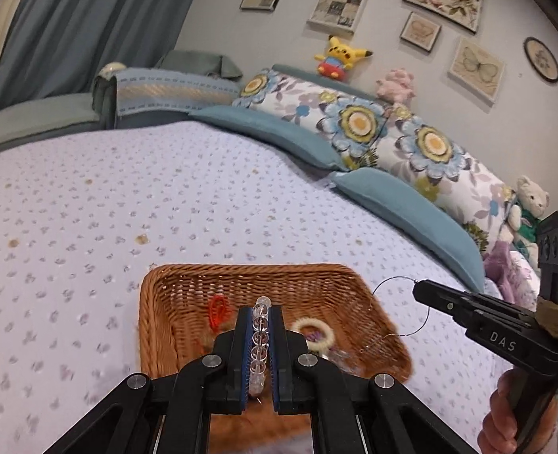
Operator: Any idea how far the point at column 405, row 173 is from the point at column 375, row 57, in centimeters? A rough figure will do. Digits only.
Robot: 74
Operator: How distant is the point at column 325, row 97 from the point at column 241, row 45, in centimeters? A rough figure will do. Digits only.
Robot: 95
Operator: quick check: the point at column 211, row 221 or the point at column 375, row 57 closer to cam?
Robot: point at column 211, row 221
